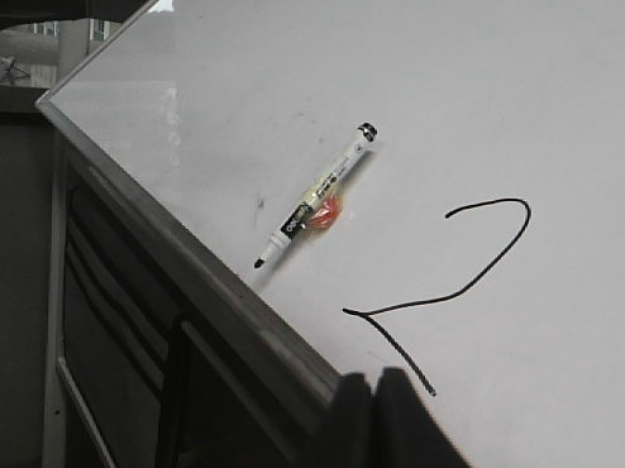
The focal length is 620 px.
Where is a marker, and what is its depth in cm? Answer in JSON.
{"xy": [316, 192], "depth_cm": 44.6}
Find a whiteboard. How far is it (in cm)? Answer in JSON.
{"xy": [600, 91], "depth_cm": 41.0}
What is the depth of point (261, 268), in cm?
46.2
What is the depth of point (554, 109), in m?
0.419
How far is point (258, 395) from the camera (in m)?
0.452
